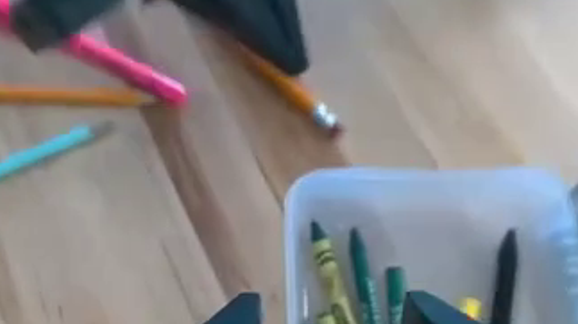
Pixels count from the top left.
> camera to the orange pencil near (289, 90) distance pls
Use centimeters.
Roughly 32.1 cm.
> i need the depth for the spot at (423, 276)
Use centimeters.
Roughly 28.7 cm.
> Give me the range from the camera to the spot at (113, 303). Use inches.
Roughly 10.6 in.
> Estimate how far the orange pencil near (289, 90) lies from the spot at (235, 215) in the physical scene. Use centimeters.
Roughly 7.6 cm.
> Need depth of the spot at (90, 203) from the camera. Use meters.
Roughly 0.289 m.
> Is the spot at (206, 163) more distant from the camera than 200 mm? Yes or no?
Yes.
